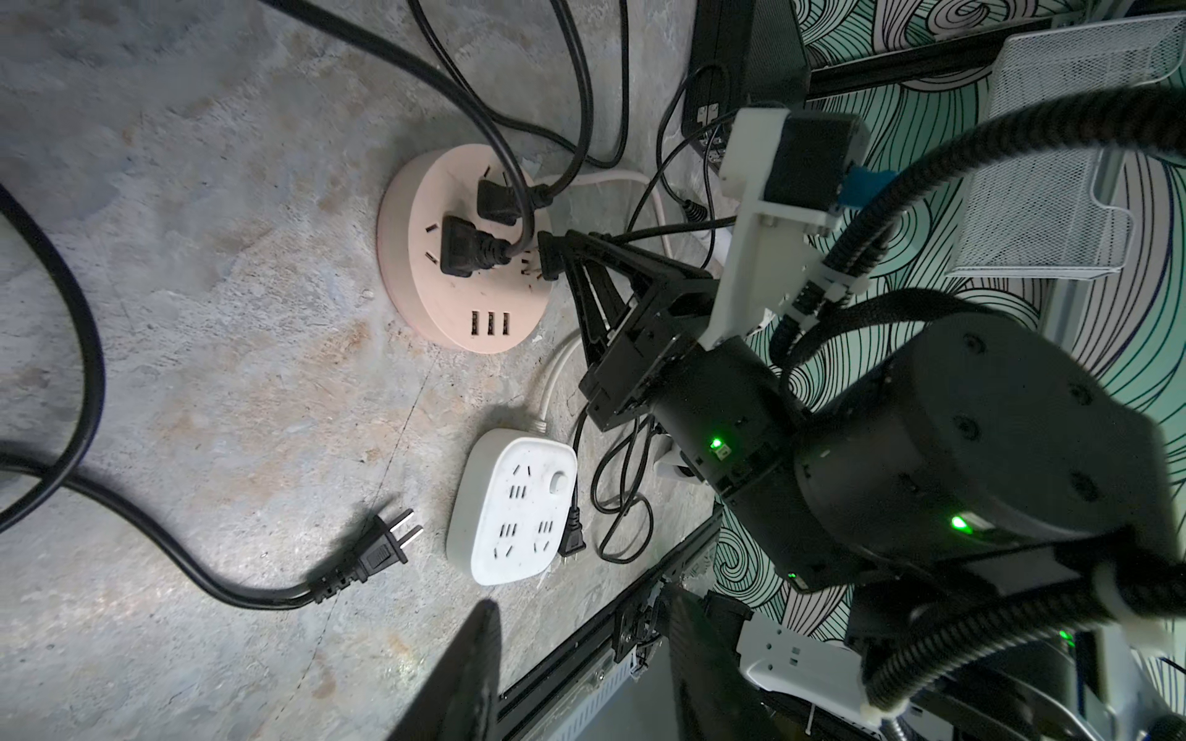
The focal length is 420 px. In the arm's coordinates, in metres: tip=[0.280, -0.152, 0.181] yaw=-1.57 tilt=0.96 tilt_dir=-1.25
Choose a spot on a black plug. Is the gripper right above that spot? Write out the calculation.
Black plug: pixel (377, 551)
Spot straight below the gripper: (290, 443)
Gap right in the image ≈ 0.029 m
Gap up in the image ≈ -0.063 m
Image right, in the arm's axes = (cos(yaw), sin(yaw)) = (cos(-1.57), sin(-1.57)) = (0.001, -1.000)
Image up, in the arm's axes = (-sin(yaw), cos(yaw)) = (1.000, 0.001)
Move = gap right × image right + gap up × image up = 0.029 × (0.001, -1.000) + (-0.063) × (1.000, 0.001) = (-0.063, -0.029) m
New position = tip + move = (0.280, -0.152) + (-0.063, -0.029) = (0.217, -0.181) m
Distance to move = √((-0.063)² + (-0.029)²) = 0.069 m
Lined up (within 0.02 m)? 0.069 ≥ 0.02, so no
